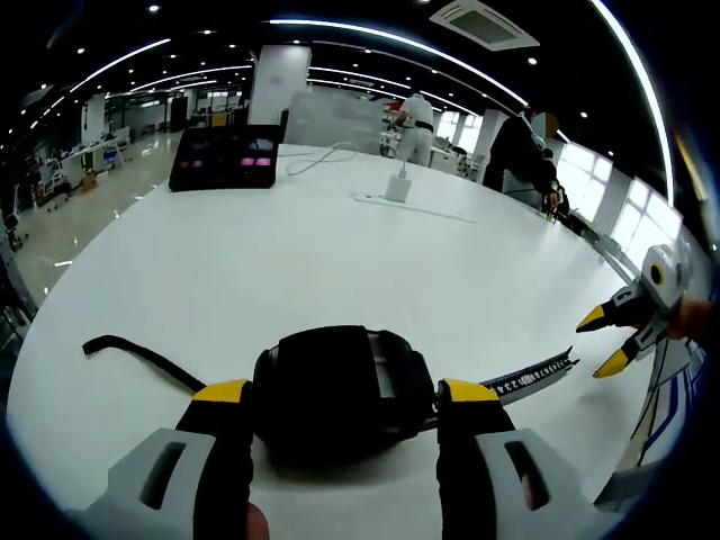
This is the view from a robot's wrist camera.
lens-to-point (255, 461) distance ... 9.9 cm
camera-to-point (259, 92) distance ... 286.1 cm
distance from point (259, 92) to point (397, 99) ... 383.8 cm
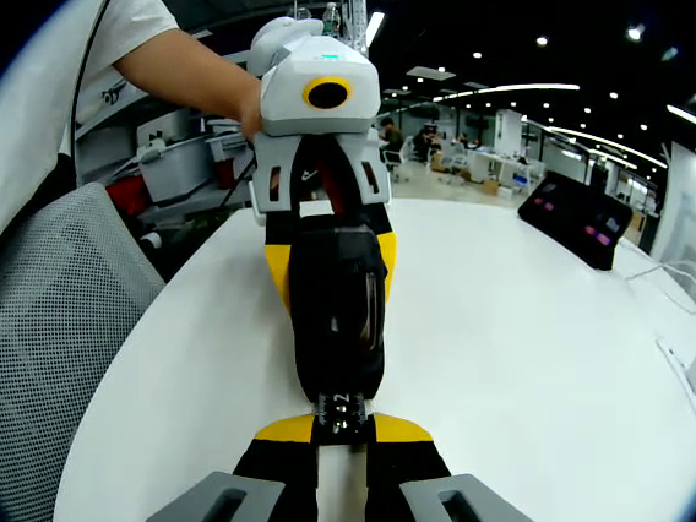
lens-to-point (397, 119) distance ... 529.2 cm
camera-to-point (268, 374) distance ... 15.3 cm
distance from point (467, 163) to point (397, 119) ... 228.6 cm
